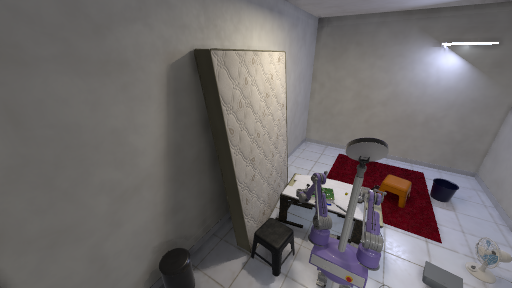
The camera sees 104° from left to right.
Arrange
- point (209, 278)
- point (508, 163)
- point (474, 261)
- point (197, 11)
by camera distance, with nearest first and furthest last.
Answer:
1. point (197, 11)
2. point (209, 278)
3. point (474, 261)
4. point (508, 163)

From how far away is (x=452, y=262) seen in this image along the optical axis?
81.32 inches

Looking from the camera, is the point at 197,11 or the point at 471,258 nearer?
the point at 197,11

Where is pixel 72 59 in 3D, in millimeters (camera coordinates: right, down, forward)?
(-920, -424, 1010)

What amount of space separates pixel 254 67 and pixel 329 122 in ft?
9.763

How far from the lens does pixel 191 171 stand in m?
1.882

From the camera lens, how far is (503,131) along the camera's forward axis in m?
3.047

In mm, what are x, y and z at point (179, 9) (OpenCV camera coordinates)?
(-546, -959, 1437)

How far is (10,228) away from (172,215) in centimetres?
97.2

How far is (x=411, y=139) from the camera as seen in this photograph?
380.1cm

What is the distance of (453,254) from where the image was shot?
2.148 m

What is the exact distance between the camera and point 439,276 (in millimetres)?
1827

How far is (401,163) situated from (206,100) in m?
4.029

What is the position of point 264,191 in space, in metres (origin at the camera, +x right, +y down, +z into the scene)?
(0.102, 0.573, 2.429)

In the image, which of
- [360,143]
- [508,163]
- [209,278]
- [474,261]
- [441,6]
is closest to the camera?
[360,143]

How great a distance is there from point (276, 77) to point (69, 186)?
215.7 centimetres

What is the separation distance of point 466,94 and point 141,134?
458.2cm

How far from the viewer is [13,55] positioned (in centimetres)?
85.0

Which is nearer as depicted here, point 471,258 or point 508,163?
point 471,258

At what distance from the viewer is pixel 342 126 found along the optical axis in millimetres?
4378

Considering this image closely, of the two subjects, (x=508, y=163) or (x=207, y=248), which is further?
(x=508, y=163)

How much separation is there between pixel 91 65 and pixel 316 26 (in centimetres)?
396.5

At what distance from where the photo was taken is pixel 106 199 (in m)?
1.291
